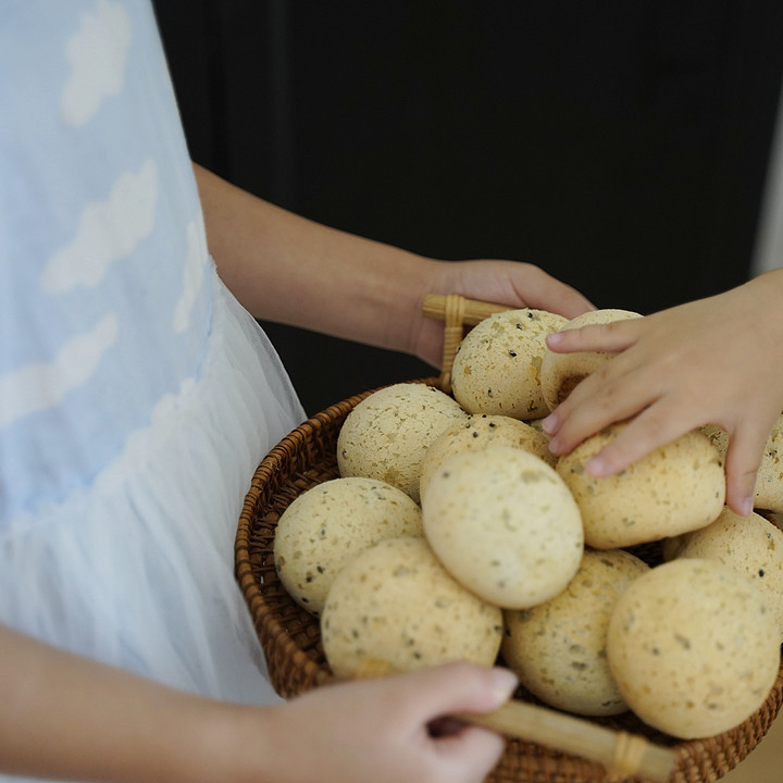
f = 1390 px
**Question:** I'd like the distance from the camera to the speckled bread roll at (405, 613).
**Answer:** 549 mm

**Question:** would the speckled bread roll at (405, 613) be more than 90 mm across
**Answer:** No

